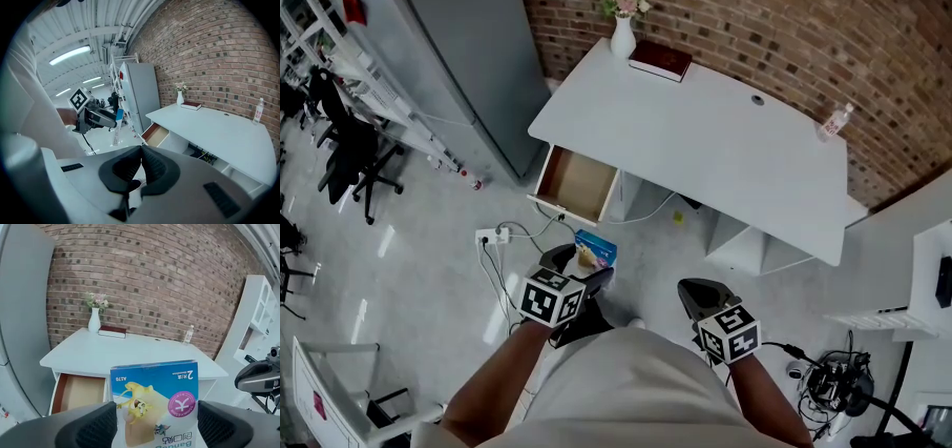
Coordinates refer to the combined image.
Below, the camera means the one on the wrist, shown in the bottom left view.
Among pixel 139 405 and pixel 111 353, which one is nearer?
pixel 139 405

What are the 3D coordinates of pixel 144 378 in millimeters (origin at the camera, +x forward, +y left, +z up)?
(76, -3, -34)

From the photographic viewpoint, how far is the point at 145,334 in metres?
1.114

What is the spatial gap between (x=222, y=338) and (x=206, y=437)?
1782mm

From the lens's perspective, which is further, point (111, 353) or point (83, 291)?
point (83, 291)

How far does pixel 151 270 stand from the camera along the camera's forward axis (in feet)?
3.005

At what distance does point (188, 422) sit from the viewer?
6.6cm

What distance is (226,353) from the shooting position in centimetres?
112.6

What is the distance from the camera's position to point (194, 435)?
62mm

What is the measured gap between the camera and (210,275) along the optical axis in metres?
0.967

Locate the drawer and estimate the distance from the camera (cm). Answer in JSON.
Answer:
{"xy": [79, 391], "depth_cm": 57.2}

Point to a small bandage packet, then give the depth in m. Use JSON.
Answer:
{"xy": [156, 420], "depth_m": 0.070}

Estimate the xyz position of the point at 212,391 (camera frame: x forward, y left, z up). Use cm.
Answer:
(116.5, -113.1, -85.3)

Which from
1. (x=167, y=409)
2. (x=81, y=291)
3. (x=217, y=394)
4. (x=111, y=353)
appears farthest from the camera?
(x=217, y=394)

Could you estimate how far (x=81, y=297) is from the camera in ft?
3.005

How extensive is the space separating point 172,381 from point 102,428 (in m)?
0.065

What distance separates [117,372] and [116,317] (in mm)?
988

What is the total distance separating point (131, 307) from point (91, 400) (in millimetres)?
847

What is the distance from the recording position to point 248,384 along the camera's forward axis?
0.103 meters
